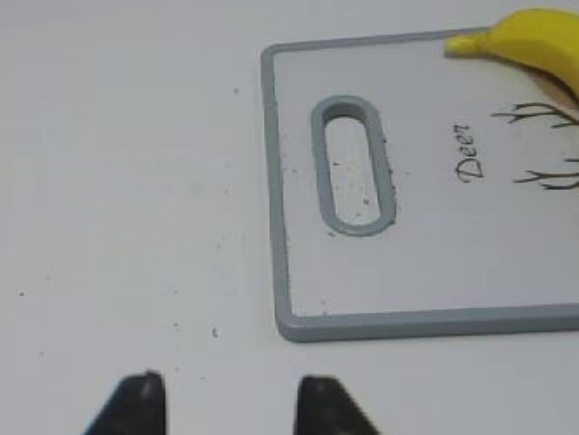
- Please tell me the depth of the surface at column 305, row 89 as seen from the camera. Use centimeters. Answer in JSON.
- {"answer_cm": 51.9}
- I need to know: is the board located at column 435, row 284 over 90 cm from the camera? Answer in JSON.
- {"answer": false}
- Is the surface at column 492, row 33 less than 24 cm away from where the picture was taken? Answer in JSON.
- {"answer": false}
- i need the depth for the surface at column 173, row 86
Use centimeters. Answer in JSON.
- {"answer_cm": 53.4}
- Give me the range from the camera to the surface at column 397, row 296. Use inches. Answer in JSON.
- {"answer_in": 16.4}
